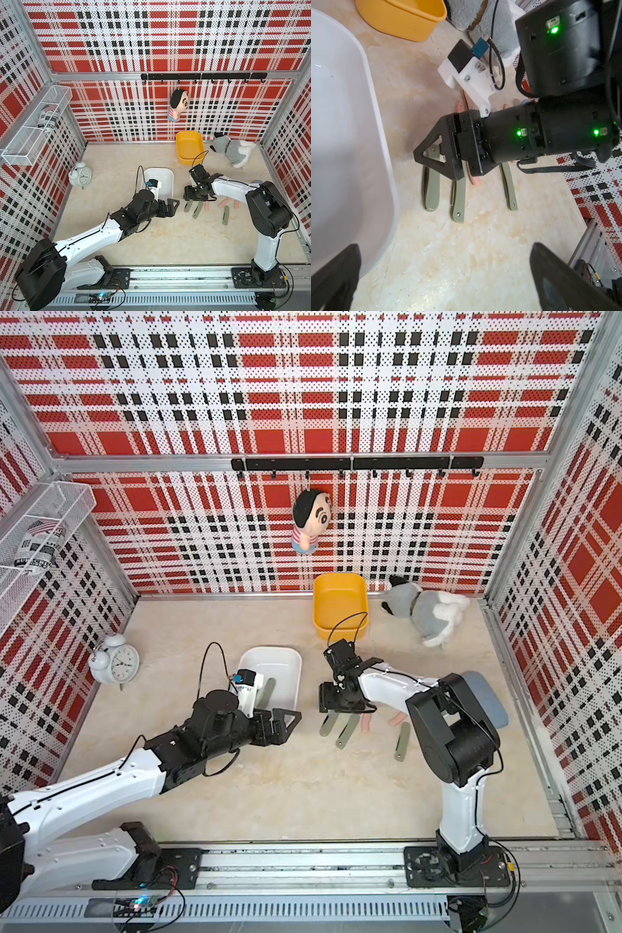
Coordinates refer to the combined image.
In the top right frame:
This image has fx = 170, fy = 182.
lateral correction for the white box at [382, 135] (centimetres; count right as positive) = -6
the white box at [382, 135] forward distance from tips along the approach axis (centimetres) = 10
